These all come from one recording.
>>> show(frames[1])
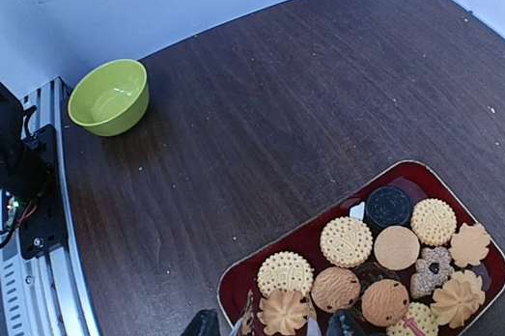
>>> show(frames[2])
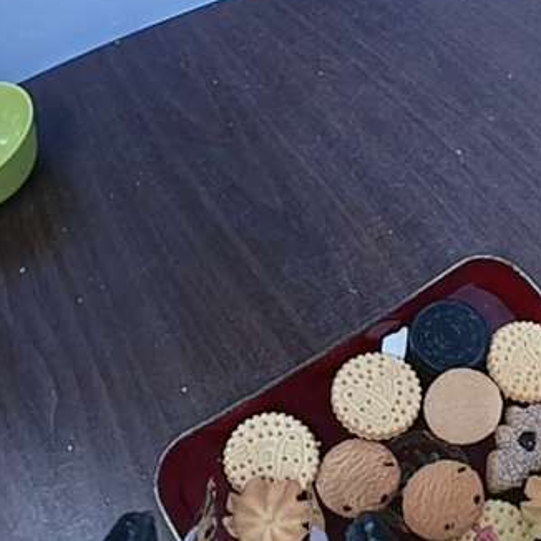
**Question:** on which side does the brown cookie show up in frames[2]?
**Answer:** right

